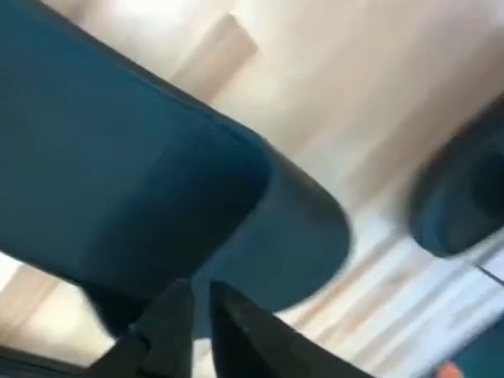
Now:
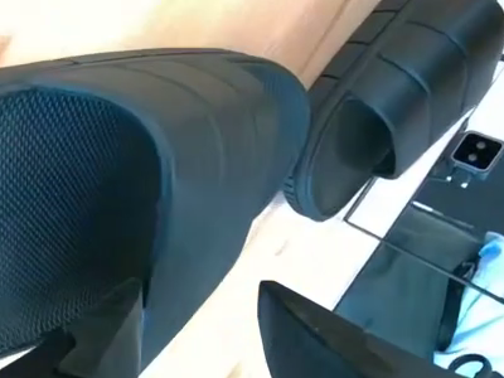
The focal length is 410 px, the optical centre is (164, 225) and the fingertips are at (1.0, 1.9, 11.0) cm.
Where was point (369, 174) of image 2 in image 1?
[502, 223]
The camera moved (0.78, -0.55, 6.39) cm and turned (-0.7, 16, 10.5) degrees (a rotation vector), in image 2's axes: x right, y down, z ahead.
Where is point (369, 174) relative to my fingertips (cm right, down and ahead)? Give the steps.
Match in image 1: (502, 223)
Lens distortion: small, but there's too little parallax to triangulate reliably
Depth by eye ≈ 31.5 cm
Right of the camera ≈ 15.9 cm
Down from the camera ≈ -4.0 cm
From the fingertips = (right, down, depth) - fingertips = (15.9, -4.0, 31.5) - (1.0, 1.9, 11.0) = (14.9, -5.9, 20.5) cm
Would closing now pinch that exact spot? no
